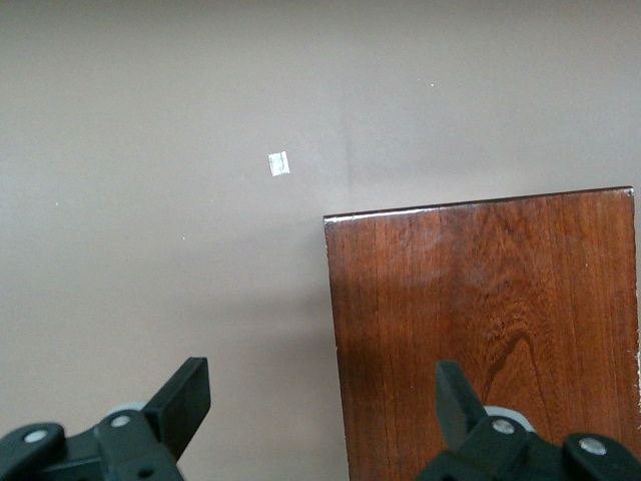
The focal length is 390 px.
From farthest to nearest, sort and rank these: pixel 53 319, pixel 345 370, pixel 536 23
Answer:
pixel 53 319, pixel 536 23, pixel 345 370

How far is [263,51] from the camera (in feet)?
1.685

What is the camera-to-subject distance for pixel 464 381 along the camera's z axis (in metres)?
0.130

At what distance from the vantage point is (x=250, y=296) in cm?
53.9

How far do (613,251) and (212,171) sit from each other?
0.455 m

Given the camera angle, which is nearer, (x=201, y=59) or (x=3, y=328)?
(x=201, y=59)

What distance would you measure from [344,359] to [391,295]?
0.221ft

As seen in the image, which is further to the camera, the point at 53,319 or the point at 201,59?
the point at 53,319

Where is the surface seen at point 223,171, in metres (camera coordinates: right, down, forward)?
(-0.135, -0.099, 0.527)

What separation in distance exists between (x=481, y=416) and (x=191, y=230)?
1.590 ft

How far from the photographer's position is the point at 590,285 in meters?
0.322

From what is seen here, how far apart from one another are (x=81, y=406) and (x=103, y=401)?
34mm

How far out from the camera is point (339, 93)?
51.5 centimetres

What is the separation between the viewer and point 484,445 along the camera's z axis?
0.316 feet

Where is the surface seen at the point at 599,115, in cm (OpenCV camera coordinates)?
(36.5, -17.1, 50.9)

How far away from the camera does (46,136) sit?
20.85 inches

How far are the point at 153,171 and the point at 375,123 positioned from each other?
30.8 centimetres

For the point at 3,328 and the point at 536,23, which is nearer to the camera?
the point at 536,23

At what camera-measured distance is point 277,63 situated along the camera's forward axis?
51.4 centimetres

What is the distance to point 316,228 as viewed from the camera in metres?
0.530

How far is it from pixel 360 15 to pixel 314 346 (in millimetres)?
448

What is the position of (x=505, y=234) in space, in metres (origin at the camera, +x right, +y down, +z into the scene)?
(0.150, -0.008, 0.319)

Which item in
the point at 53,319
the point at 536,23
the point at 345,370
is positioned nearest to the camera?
the point at 345,370
